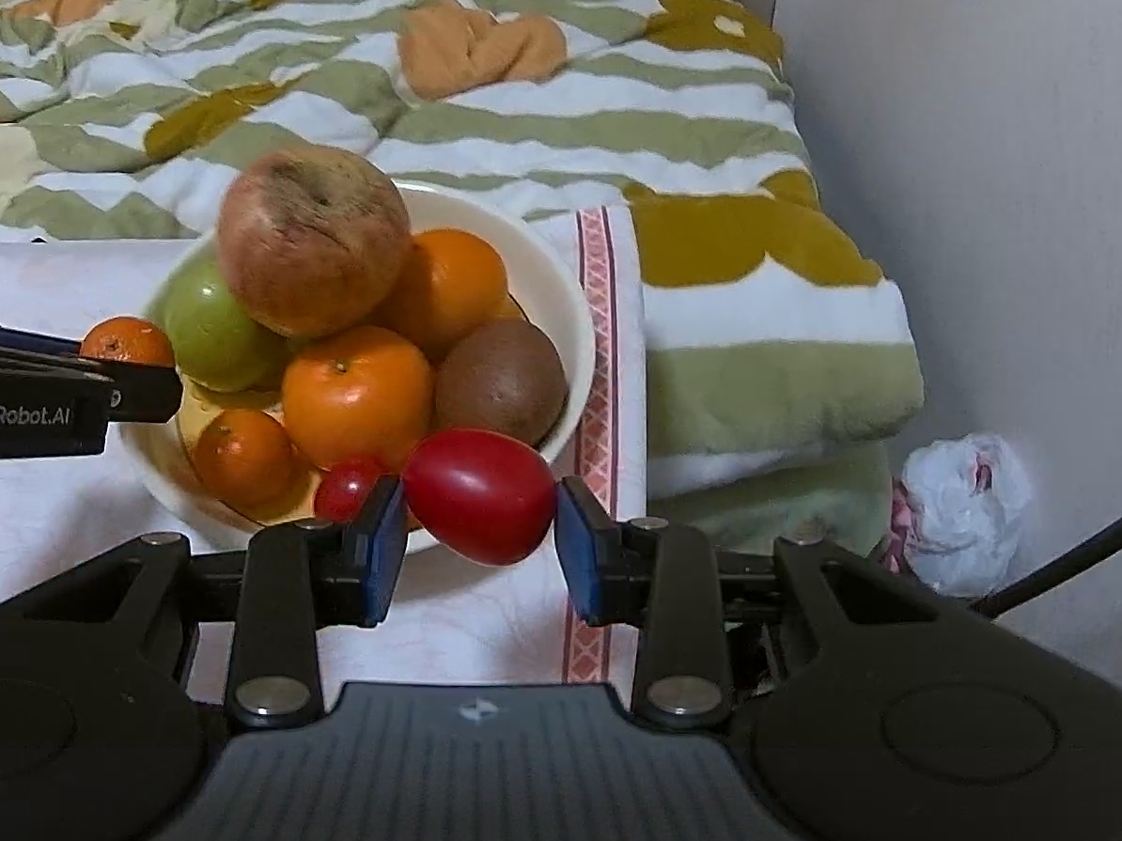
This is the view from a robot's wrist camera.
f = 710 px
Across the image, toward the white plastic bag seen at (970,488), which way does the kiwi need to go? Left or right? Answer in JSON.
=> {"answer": "right"}
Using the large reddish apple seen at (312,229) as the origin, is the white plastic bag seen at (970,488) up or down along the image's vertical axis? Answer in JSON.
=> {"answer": "down"}
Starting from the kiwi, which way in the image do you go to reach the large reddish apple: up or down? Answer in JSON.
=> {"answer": "up"}
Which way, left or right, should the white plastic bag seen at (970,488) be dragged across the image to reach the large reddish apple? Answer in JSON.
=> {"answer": "left"}
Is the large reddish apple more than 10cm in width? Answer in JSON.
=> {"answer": false}
